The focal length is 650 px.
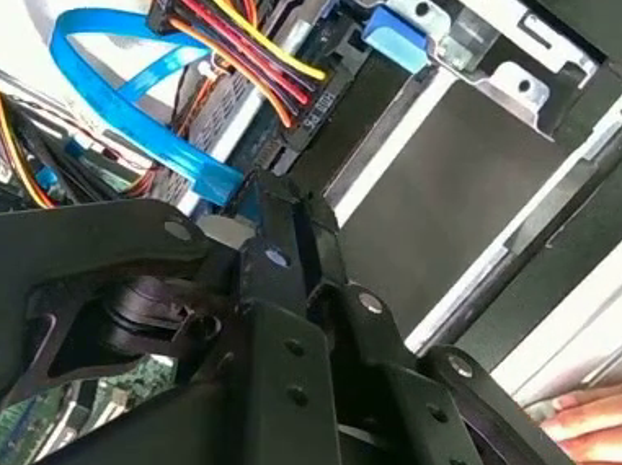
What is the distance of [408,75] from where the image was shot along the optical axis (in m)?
0.179

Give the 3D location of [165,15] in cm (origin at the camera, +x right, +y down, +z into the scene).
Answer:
(-3.8, -5.7, 16.7)

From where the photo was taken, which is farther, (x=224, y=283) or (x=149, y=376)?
(x=149, y=376)

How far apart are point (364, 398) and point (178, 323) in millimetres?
34

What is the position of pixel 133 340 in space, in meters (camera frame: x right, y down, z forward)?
(-0.030, 0.018, 0.106)

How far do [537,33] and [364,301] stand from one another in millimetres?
83

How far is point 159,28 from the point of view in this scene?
169mm

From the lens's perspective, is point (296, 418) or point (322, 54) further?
point (322, 54)

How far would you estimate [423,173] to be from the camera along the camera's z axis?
288 millimetres

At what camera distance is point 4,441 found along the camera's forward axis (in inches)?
14.63

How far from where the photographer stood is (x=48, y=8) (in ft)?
0.968

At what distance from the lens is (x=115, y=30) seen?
7.12 inches

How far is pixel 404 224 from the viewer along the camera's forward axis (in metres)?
0.282

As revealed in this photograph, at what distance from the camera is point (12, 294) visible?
0.246 ft

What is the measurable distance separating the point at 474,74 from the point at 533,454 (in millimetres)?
106

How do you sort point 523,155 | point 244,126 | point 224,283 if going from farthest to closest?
point 523,155
point 244,126
point 224,283

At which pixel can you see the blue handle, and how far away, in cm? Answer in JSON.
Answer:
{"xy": [399, 30], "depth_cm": 16.6}

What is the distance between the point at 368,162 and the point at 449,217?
2.92 inches
